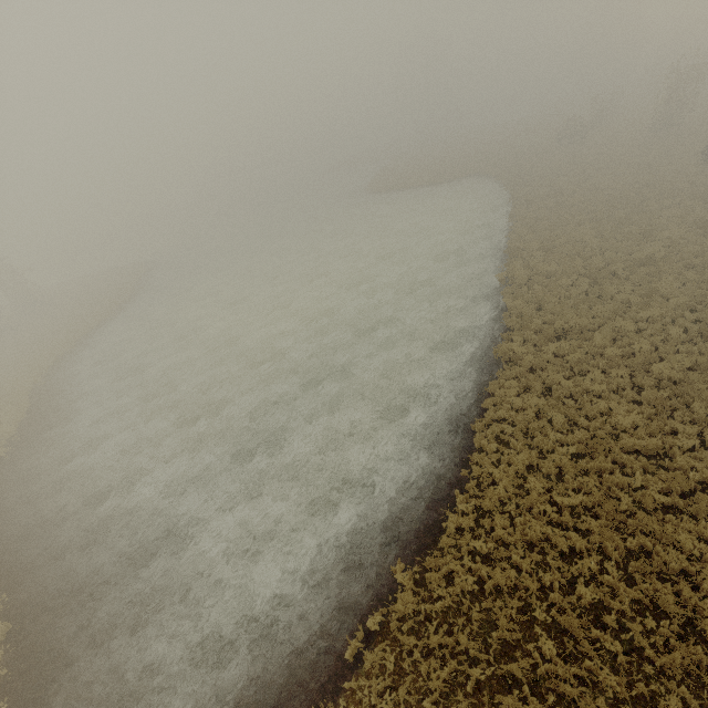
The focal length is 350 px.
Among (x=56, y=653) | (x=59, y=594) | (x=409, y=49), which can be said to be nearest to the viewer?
(x=56, y=653)

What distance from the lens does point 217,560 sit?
12.5 meters

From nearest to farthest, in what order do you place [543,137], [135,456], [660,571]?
[660,571] < [135,456] < [543,137]

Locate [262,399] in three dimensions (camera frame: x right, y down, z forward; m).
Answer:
(-4.97, 2.50, 19.30)

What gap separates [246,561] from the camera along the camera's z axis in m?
12.2

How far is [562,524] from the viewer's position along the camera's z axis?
1034 centimetres

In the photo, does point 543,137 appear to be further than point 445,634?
Yes

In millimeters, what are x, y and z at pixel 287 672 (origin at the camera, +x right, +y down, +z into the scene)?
(-1764, 8381, 9328)

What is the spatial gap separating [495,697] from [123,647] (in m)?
10.8

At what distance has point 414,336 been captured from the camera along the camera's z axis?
20.4 metres

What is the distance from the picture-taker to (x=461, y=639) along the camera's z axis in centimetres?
848

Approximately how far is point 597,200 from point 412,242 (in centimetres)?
1439

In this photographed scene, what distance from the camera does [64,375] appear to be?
2806 cm

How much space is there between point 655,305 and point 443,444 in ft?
39.9

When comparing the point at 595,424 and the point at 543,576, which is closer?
the point at 543,576

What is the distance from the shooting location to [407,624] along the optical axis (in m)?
9.24

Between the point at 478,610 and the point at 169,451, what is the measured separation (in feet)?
49.9

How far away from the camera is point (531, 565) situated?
31.3 ft

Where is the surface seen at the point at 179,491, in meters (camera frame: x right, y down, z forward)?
(-7.59, 6.00, 15.43)

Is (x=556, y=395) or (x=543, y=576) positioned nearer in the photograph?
(x=543, y=576)
